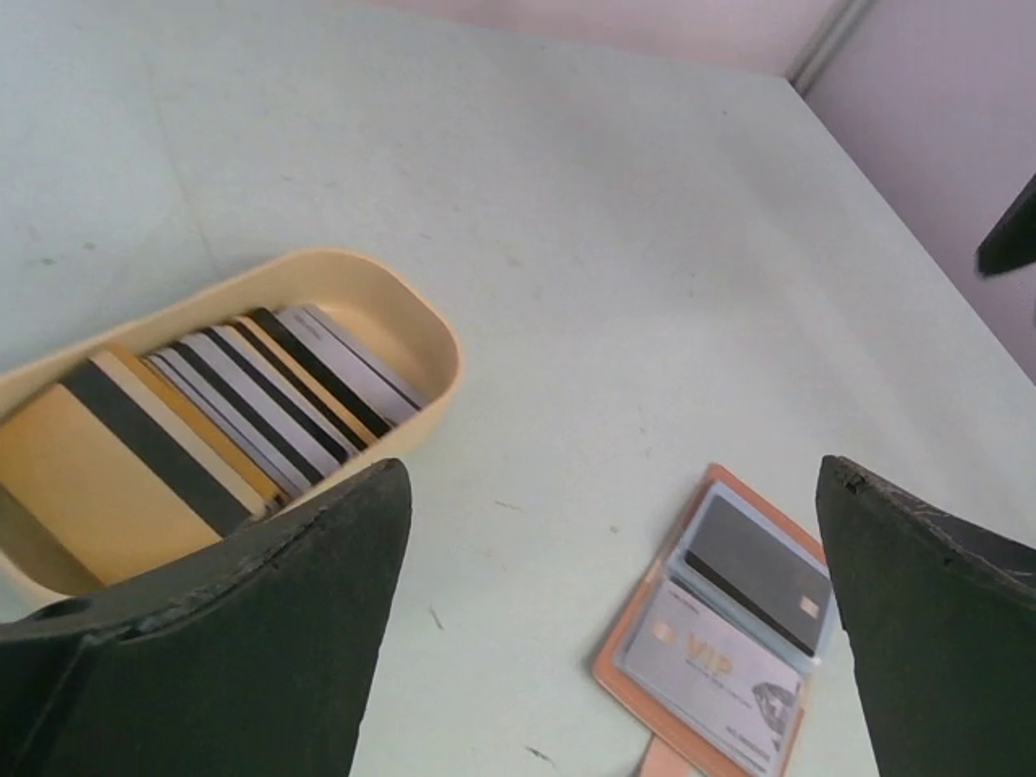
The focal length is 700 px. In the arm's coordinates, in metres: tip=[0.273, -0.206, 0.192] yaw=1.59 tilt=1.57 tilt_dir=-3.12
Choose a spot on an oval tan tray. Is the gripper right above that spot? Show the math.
Oval tan tray: pixel (332, 279)
Where the gripper would land: (417, 702)
Gap right in the image ≈ -0.083 m
Gap up in the image ≈ 0.181 m
Image right, in the arm's axes = (cos(yaw), sin(yaw)) = (cos(1.59), sin(1.59)) = (-0.019, 1.000)
Image up, in the arm's axes = (-sin(yaw), cos(yaw)) = (-1.000, -0.019)
Move = gap right × image right + gap up × image up = -0.083 × (-0.019, 1.000) + 0.181 × (-1.000, -0.019) = (-0.179, -0.086) m
New position = tip + move = (0.273, -0.206) + (-0.179, -0.086) = (0.094, -0.292) m
Length of the move = √((-0.179)² + (-0.086)²) = 0.199 m
Lined up (within 0.02 m)? 0.199 ≥ 0.02, so no
